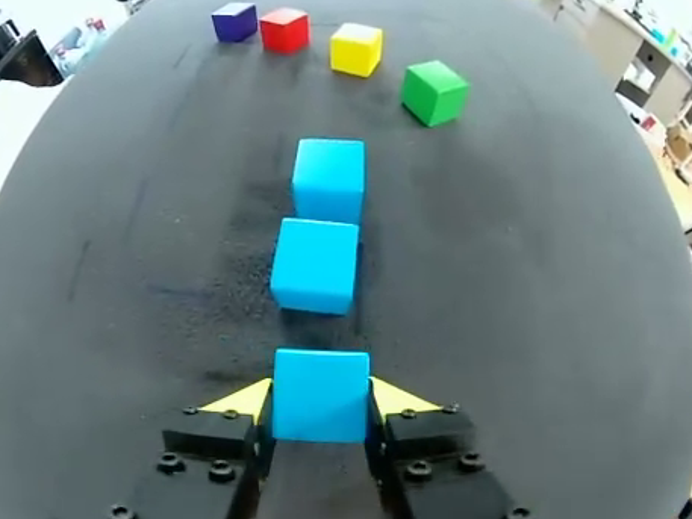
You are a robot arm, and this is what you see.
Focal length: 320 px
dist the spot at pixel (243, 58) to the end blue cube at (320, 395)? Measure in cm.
26.1 cm
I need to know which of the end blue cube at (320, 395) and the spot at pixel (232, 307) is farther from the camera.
the spot at pixel (232, 307)
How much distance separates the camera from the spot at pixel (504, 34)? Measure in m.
0.273 m
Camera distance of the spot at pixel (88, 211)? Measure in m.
0.158 m
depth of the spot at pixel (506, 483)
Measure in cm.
11.0 cm
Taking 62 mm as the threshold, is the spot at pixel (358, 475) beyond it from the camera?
yes
